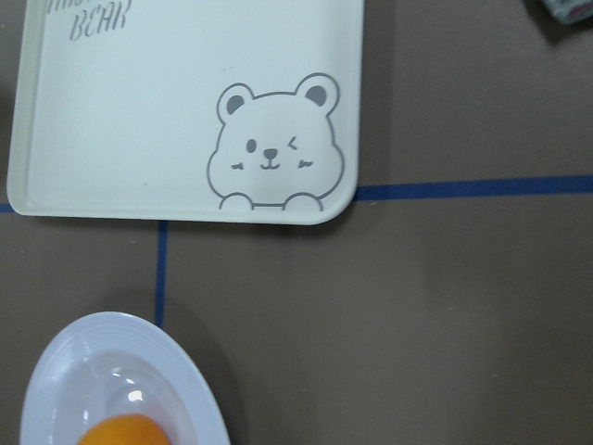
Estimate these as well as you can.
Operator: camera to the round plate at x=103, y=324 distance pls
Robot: 13.3 inches.
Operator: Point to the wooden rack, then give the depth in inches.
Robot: Not in the image.
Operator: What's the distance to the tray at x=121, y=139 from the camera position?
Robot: 15.5 inches.
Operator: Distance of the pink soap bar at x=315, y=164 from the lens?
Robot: No pink soap bar in view.
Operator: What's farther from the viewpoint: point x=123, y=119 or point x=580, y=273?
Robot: Point x=123, y=119.
